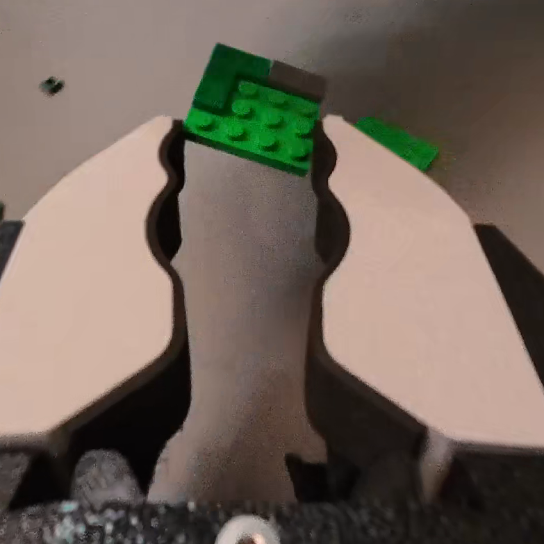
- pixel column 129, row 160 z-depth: 11 cm
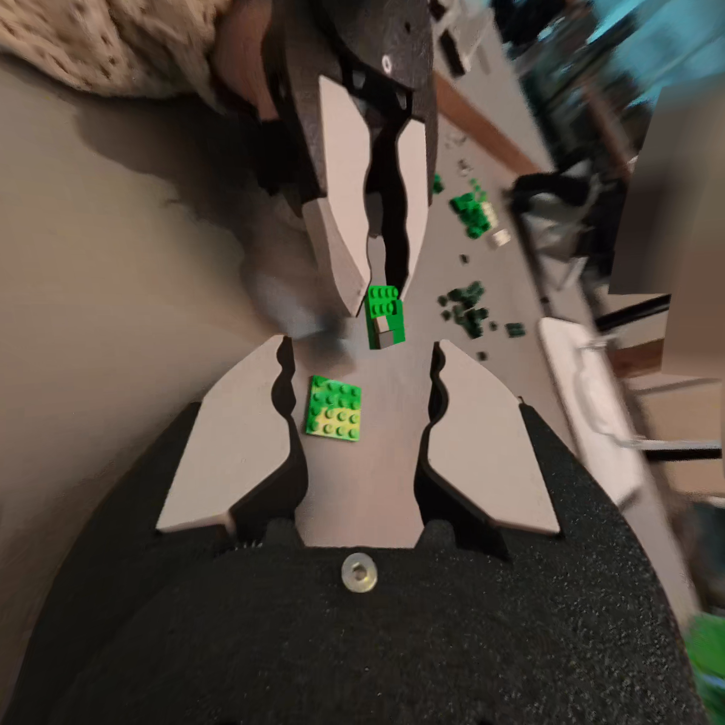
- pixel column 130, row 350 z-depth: 12 cm
